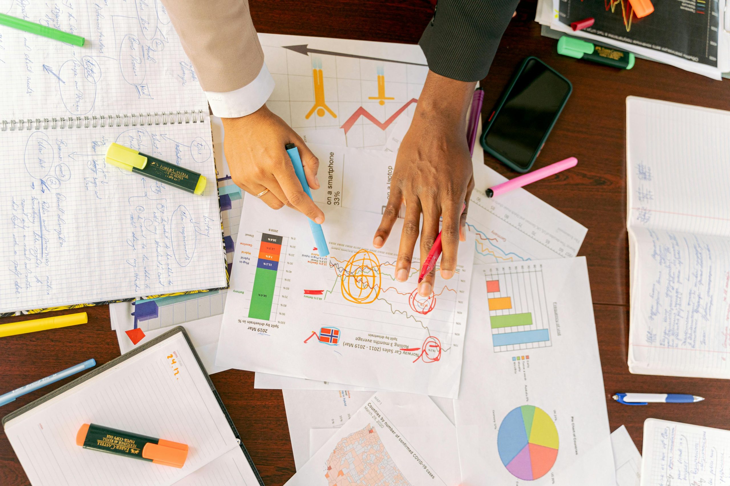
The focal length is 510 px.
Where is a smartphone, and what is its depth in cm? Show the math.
Location: (526, 114)
Edges: (503, 162), (548, 66)
Size in the image = √((548 − 503)² + (162 − 66)²) = 106 px
Physical size ≈ 13.7 cm
Distance from the camera = focal length × physical size / size in the image = 510 × 13.7 / 106 = 65.9 cm
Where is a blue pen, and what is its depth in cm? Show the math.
Location: (306, 187)
Edges: (290, 143), (325, 256)
Size in the image = √((325 − 290)² + (256 − 143)²) = 118 px
Physical size ≈ 14.0 cm
Distance from the camera = focal length × physical size / size in the image = 510 × 14.0 / 118 = 60.5 cm
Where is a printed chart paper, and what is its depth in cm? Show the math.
Location: (339, 305)
Edges: (233, 272), (461, 344)
Size in the image = √((461 − 233)² + (344 − 272)²) = 239 px
Physical size ≈ 29.0 cm
Distance from the camera = focal length × physical size / size in the image = 510 × 29.0 / 239 = 61.9 cm
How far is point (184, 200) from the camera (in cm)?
60.6
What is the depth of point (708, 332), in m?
0.668
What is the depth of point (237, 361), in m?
0.605
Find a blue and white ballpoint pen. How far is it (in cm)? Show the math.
Location: (655, 399)
Edges: (613, 399), (704, 399)
Size in the image = 704 − 613 = 91 px
Physical size ≈ 11.6 cm
Distance from the camera = focal length × physical size / size in the image = 510 × 11.6 / 91 = 65.0 cm
